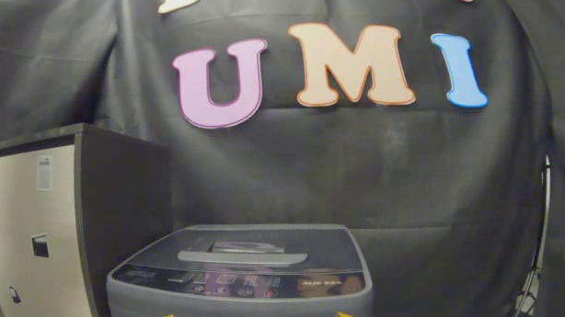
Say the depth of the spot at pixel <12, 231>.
34.2cm
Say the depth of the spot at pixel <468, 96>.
80.9cm
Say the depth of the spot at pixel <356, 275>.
35.9cm
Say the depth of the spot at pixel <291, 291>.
32.1cm
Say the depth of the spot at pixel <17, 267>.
33.3cm
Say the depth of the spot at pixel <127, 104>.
90.4cm
